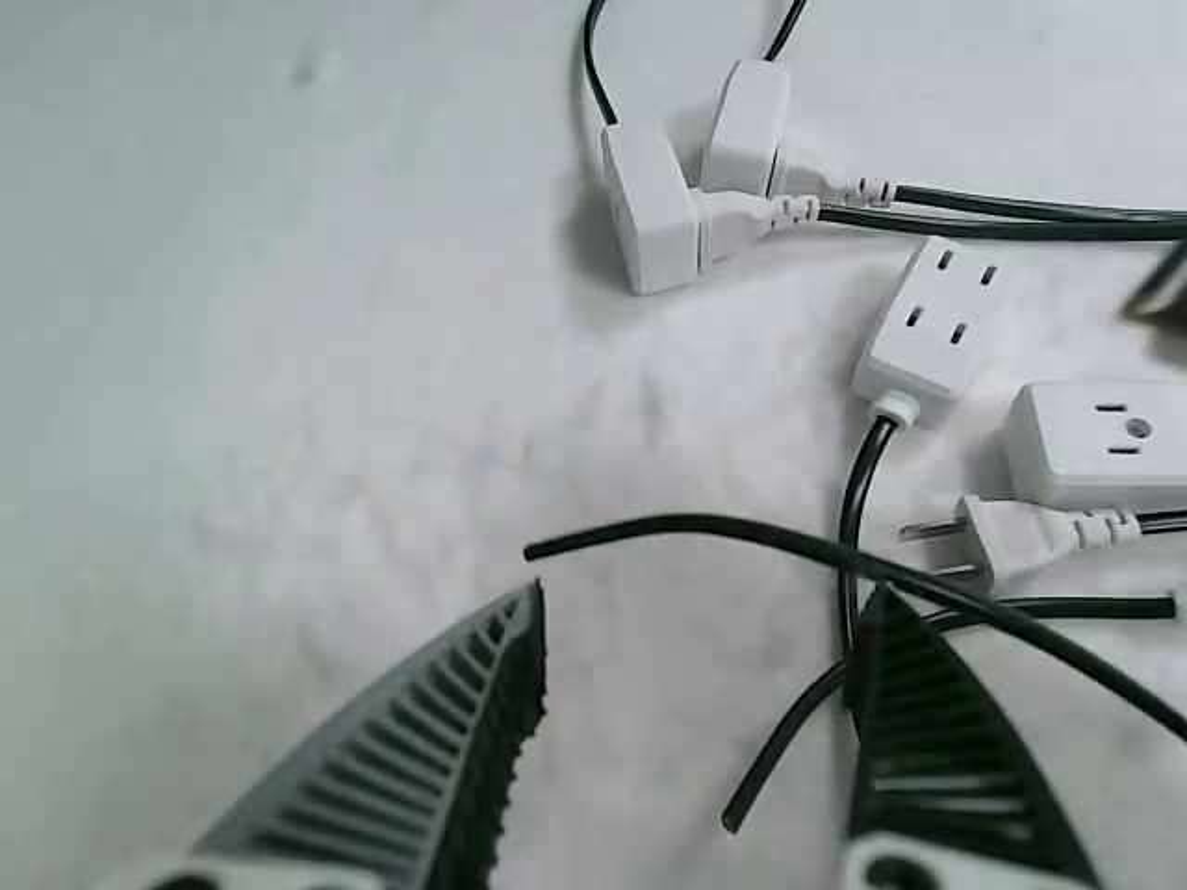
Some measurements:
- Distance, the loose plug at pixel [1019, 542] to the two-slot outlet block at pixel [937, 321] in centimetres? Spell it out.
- Six centimetres.
